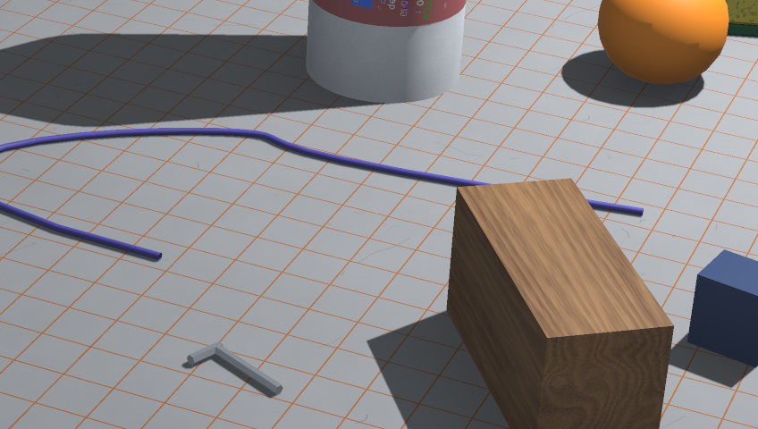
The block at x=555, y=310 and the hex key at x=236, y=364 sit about 13 cm from each other.
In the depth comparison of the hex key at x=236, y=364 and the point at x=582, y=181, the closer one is the hex key at x=236, y=364.
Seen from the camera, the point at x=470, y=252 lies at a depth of 85 cm.
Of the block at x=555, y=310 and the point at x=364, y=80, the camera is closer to the block at x=555, y=310.
